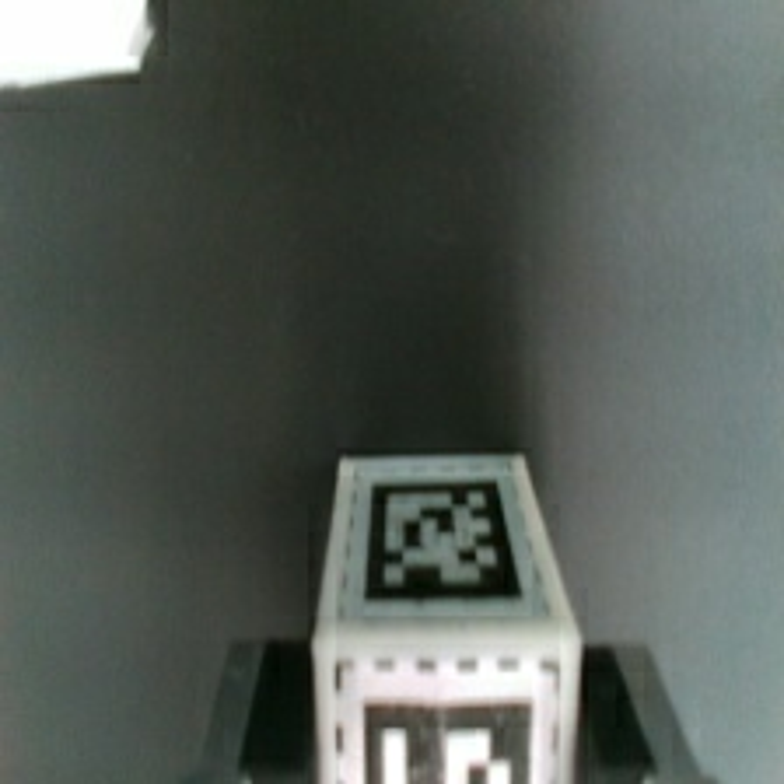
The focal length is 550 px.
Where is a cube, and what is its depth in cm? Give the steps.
Location: (446, 638)
Edge pixels: (320, 619), (572, 619)
Span in the image = 572 - 320 = 252 px
Actual span ≈ 2.7 cm
Distance = focal length · actual span / span in the image = 550 · 2.7 / 252 = 5.9 cm
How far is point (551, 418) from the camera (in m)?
0.091
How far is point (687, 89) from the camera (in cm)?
8.1
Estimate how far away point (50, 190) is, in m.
0.086
